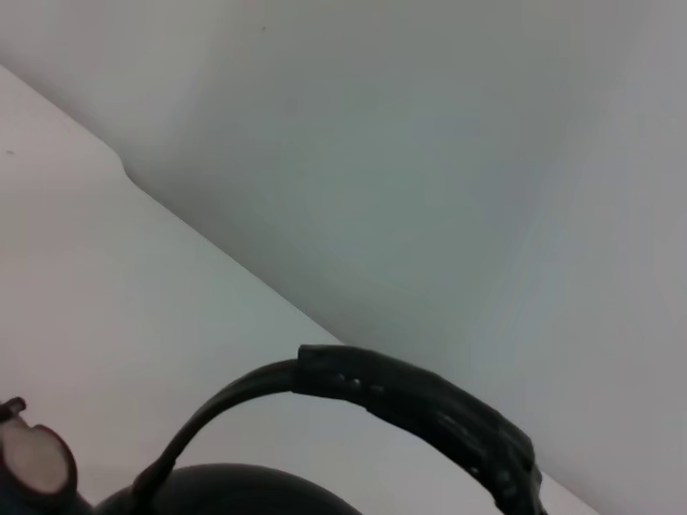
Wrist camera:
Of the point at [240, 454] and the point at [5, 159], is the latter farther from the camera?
Yes.
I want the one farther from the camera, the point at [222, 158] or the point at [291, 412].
I think the point at [222, 158].
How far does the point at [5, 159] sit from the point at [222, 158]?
About 15.4 cm, straight-line.
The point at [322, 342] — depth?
It's roughly 44.0 cm from the lens.
